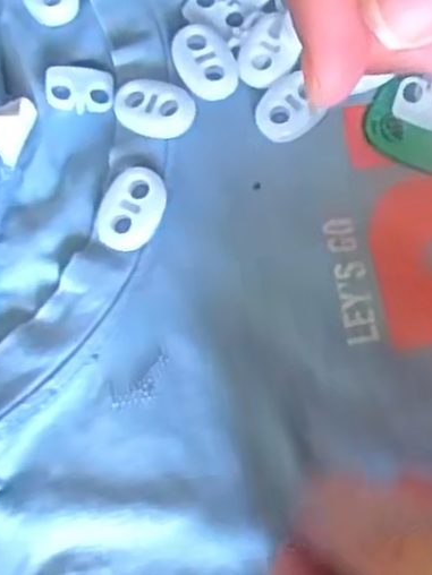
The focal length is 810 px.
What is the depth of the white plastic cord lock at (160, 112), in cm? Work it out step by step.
Edges: (114, 109), (196, 109)
Real span: about 2.2 cm
Apparent span = 196 - 114 = 82 px
Depth = focal length * real span / apparent span = 810 * 2.2 / 82 = 21.7 cm
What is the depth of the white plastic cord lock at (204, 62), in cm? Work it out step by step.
Edges: (204, 25), (204, 99)
Real span: about 2.0 cm
Apparent span = 99 - 25 = 74 px
Depth = focal length * real span / apparent span = 810 * 2.0 / 74 = 21.9 cm
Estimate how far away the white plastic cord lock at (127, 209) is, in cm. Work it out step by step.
Edges: (131, 167), (131, 251)
Real span: about 2.2 cm
Apparent span = 251 - 167 = 84 px
Depth = focal length * real span / apparent span = 810 * 2.2 / 84 = 21.2 cm
